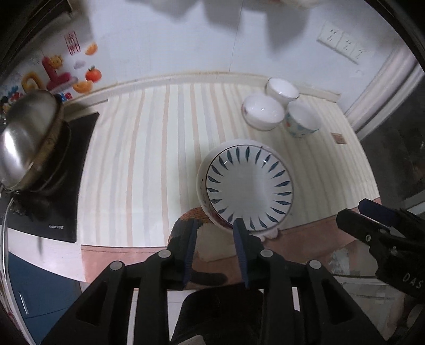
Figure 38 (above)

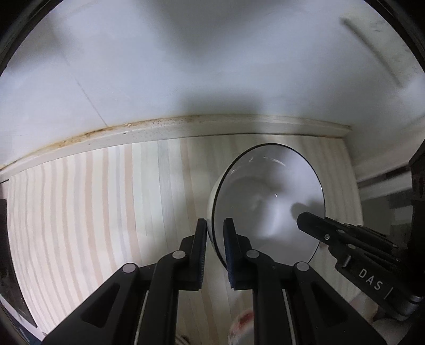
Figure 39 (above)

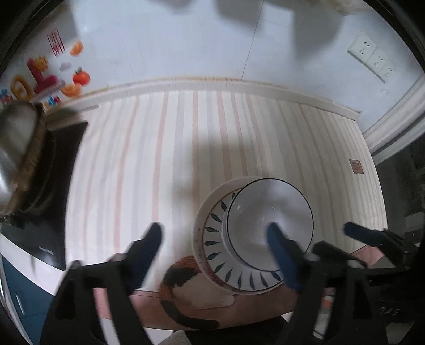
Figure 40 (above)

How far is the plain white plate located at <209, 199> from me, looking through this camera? Around 259 mm.
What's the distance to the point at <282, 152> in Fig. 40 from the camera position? Roughly 357 mm from the viewpoint.
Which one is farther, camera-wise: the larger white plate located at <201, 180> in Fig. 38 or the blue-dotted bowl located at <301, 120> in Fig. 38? Farther: the blue-dotted bowl
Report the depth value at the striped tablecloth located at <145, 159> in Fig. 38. Looks like 355 mm.
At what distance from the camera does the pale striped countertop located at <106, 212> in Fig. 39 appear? It's 219 mm away.
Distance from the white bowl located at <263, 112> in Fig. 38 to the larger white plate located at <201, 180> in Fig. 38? It's about 256 mm.
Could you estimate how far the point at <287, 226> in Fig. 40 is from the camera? Somewhere near 199 mm.
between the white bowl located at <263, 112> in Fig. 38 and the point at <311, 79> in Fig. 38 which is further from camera It would be the point at <311, 79> in Fig. 38.
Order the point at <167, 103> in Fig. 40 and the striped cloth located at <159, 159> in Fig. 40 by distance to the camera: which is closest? The striped cloth located at <159, 159> in Fig. 40 is in front.
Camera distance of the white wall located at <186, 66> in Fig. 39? 152 mm, roughly.
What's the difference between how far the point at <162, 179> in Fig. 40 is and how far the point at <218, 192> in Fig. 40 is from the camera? Approximately 44 mm.
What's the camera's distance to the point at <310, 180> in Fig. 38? I'd estimate 375 mm.
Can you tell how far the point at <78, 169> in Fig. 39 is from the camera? 224 mm, roughly.
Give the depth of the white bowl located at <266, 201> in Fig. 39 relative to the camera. I'd estimate 156 mm.
